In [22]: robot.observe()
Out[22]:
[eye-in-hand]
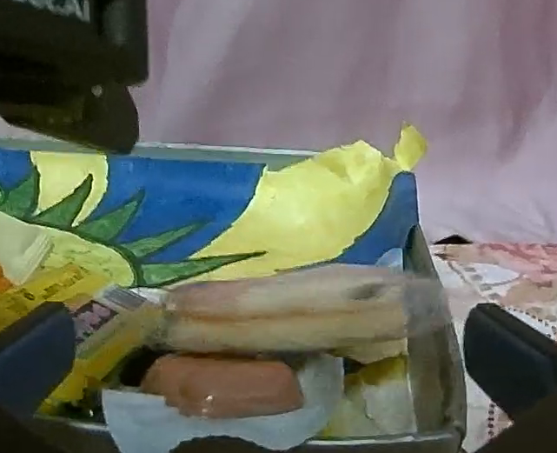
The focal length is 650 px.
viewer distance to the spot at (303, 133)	492 mm
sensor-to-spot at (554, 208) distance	507 mm
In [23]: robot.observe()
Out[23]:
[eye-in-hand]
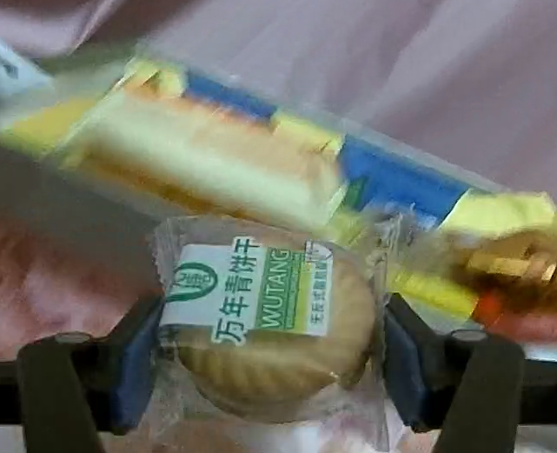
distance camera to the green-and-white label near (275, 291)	130 mm
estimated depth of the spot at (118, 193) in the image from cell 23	227 mm
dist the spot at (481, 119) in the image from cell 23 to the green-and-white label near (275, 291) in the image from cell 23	459 mm
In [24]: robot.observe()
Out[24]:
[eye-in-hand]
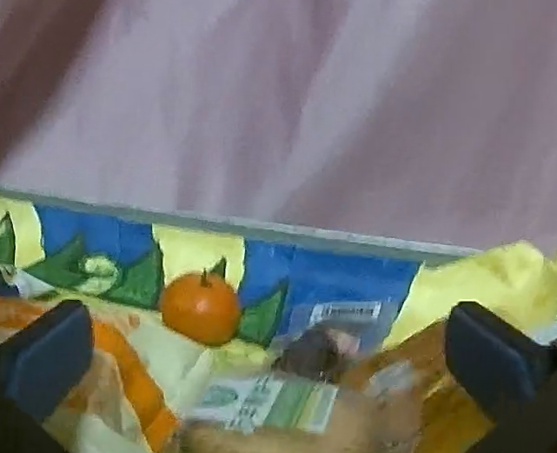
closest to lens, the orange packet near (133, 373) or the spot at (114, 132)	the orange packet near (133, 373)
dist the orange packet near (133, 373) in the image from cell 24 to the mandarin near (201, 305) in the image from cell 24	106 mm
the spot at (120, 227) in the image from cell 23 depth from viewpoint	232 mm
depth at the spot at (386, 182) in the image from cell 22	342 mm
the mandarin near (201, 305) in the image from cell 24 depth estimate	278 mm
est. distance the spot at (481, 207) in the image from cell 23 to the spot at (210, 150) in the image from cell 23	252 mm
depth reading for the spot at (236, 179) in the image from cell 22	376 mm
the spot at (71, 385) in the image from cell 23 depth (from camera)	82 mm
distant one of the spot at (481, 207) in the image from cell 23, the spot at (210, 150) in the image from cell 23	the spot at (481, 207) in the image from cell 23
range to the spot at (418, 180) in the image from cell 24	449 mm
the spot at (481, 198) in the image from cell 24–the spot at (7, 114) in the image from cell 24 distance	351 mm
